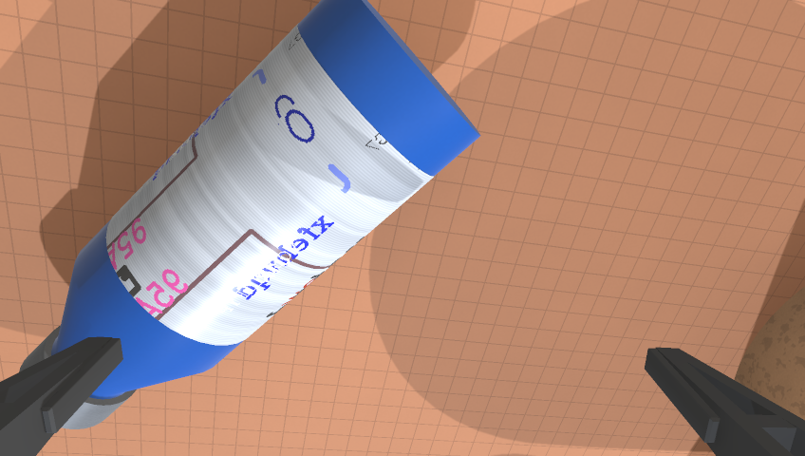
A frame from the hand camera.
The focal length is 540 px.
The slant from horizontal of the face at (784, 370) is 77 degrees.
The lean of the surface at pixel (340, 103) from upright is 67 degrees.
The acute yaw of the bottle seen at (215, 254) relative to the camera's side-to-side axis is 42 degrees.
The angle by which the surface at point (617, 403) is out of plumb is 90 degrees.
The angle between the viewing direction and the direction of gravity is 29 degrees.
